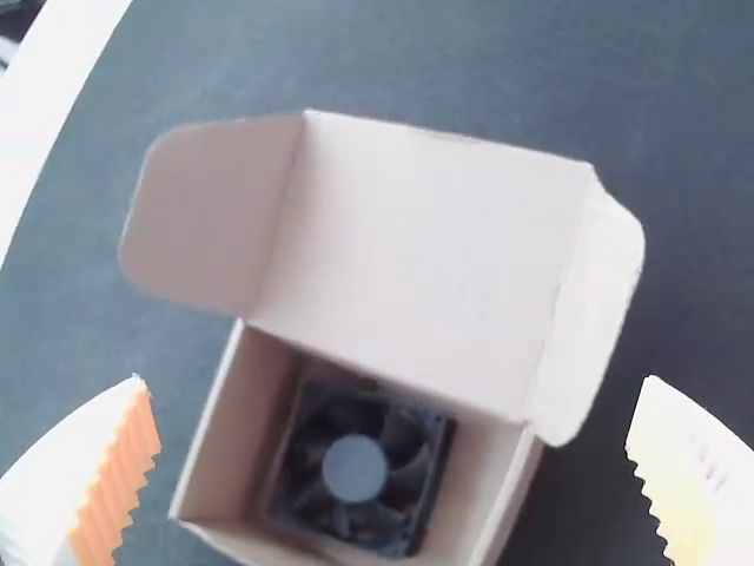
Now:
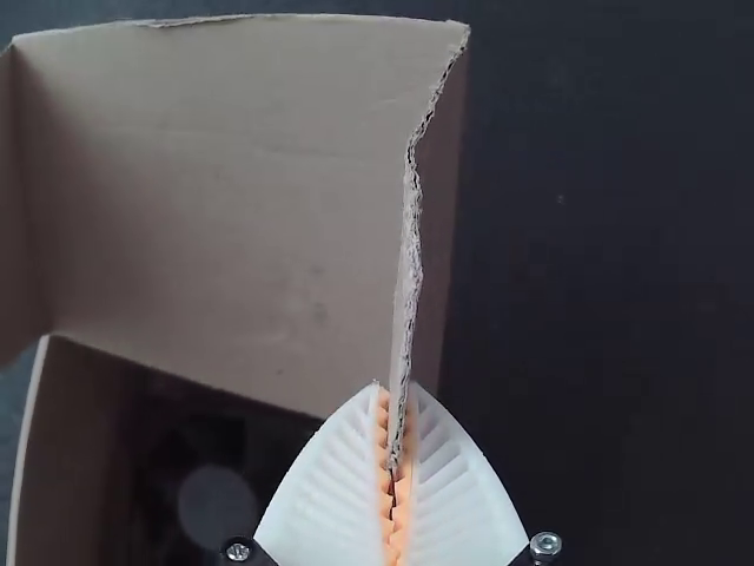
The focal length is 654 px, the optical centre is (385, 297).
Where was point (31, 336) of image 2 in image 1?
[230, 325]
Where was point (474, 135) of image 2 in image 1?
hidden
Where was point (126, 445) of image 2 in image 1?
[283, 416]
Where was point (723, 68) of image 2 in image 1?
out of view
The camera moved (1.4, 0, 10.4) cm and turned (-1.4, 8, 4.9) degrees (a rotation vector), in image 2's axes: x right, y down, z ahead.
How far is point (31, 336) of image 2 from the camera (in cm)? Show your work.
Match in image 1: (230, 325)
Lens distortion: too large to triangulate
Estimated depth: about 22.7 cm
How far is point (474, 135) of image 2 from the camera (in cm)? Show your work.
Match in image 1: hidden, so can't triangulate
Estimated depth: about 32.7 cm
